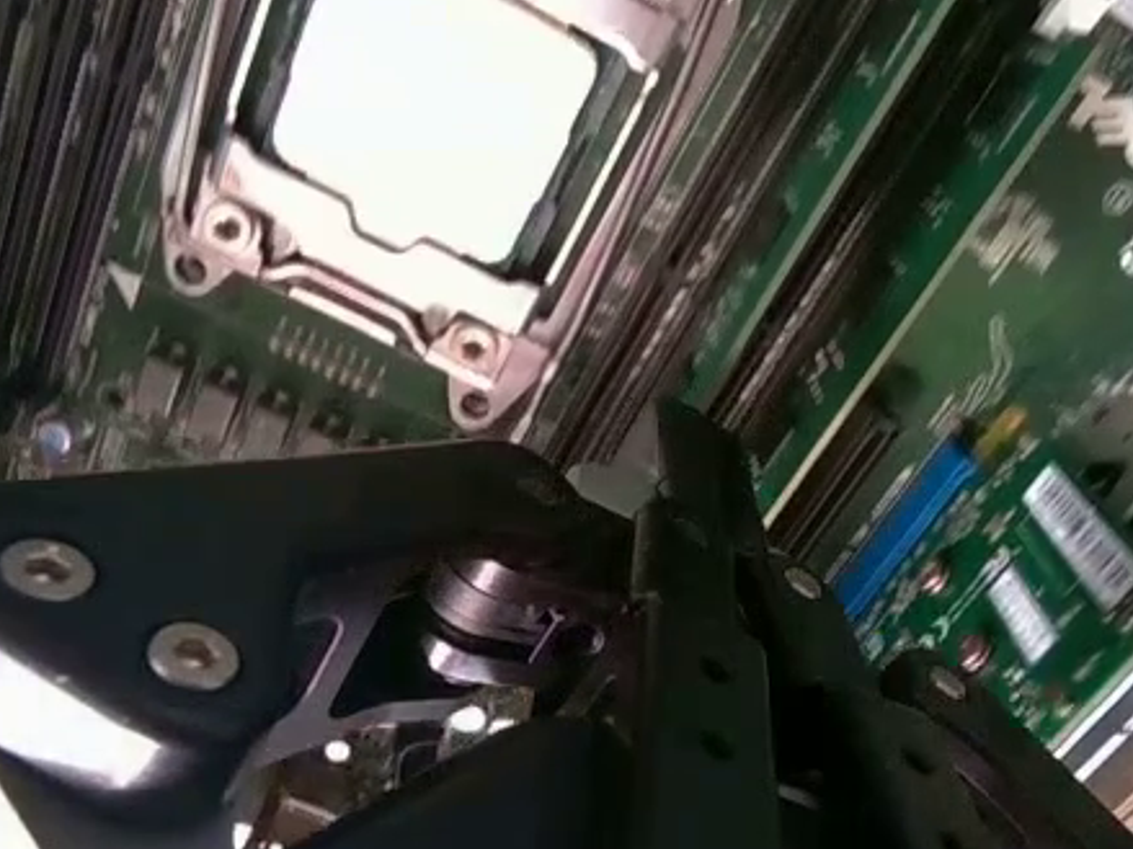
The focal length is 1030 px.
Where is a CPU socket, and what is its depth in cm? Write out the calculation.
Position in the image: (442, 96)
Edge pixels: (195, 71), (653, 178)
Size in pixels = √((653 − 195)² + (178 − 71)²) = 470 px
Physical size ≈ 7.7 cm
Distance from the camera = focal length × physical size ÷ size in pixels = 1030 × 7.7 ÷ 470 = 16.9 cm
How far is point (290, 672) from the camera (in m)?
0.078
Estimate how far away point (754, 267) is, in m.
0.180
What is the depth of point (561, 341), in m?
0.187
